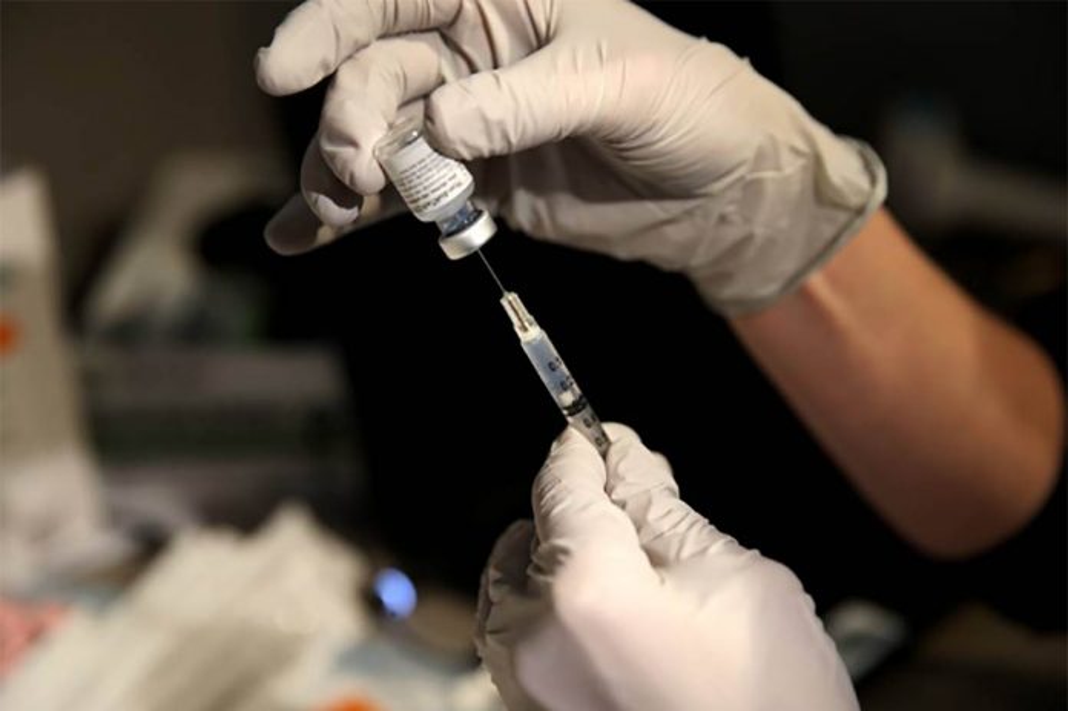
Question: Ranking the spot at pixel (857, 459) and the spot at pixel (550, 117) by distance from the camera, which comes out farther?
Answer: spot at pixel (857, 459)

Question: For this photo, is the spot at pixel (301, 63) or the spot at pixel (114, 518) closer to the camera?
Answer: spot at pixel (301, 63)

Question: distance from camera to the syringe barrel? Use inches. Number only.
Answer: 17.9

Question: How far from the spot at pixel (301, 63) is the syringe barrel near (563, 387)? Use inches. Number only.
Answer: 3.5

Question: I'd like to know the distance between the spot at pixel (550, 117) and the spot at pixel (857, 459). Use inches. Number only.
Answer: 6.0

